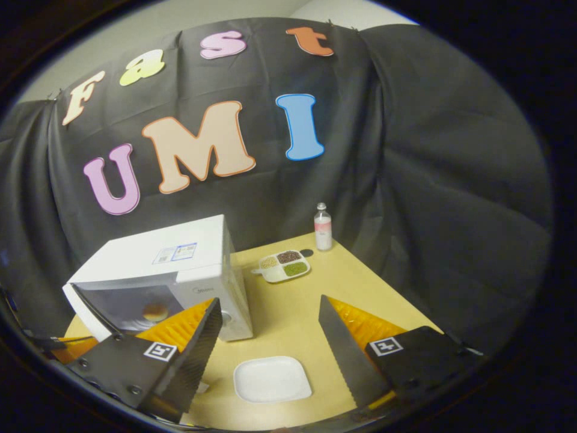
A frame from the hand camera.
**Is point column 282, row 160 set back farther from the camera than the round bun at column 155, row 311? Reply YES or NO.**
YES

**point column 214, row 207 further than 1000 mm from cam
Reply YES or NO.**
NO

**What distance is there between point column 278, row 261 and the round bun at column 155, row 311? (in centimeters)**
44.4

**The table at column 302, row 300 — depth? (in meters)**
0.473

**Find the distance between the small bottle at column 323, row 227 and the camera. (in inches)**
25.7

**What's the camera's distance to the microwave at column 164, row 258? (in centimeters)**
30.4

